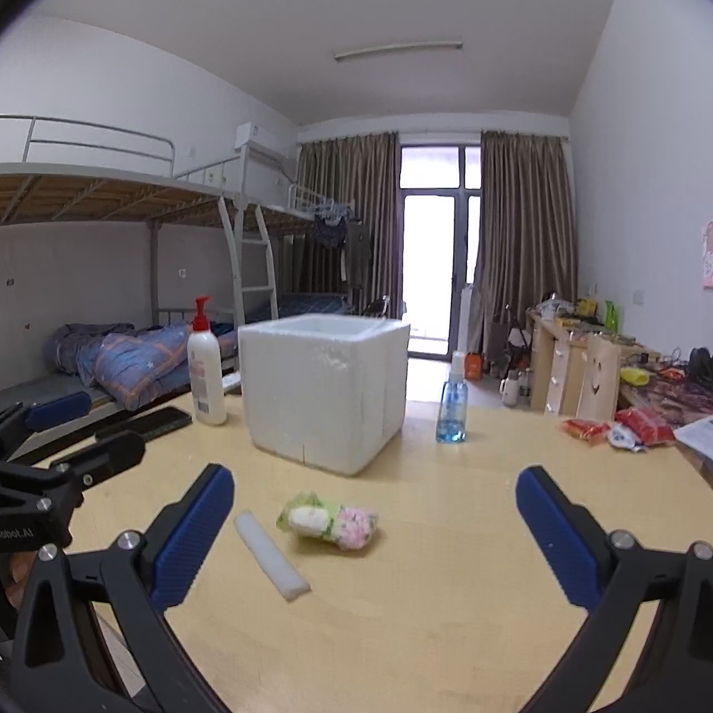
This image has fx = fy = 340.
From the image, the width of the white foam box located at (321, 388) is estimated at 23 centimetres.
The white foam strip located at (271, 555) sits 24 centimetres from the camera.
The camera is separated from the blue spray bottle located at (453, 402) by 46 centimetres.
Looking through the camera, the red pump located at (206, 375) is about 47 centimetres away.
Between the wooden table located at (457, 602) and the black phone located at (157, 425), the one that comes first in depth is the wooden table.
